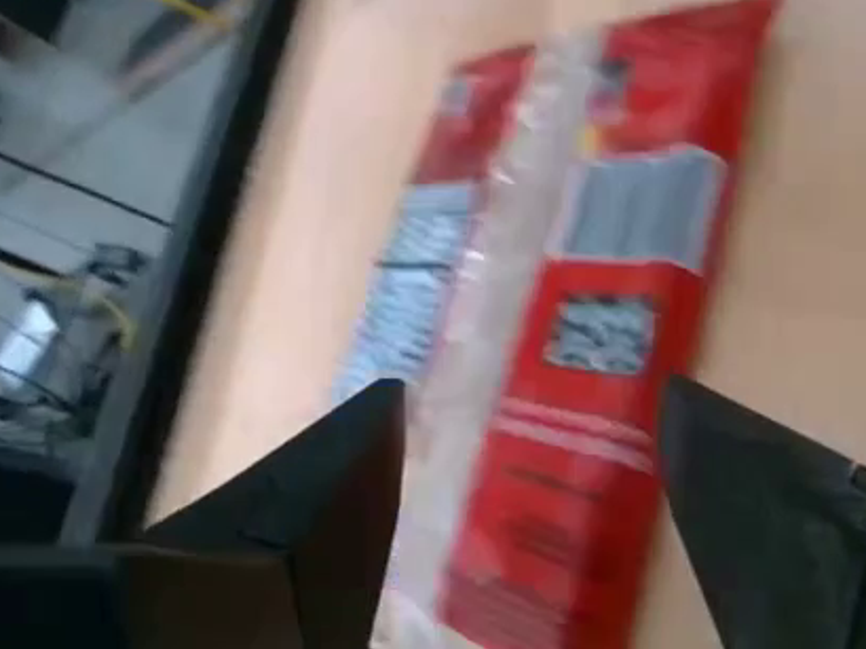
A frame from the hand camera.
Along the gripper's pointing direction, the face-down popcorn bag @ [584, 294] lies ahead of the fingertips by 5.2 centimeters.
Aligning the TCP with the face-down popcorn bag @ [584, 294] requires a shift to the right.
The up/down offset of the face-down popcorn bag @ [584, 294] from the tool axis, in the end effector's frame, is 0.3 centimeters up.
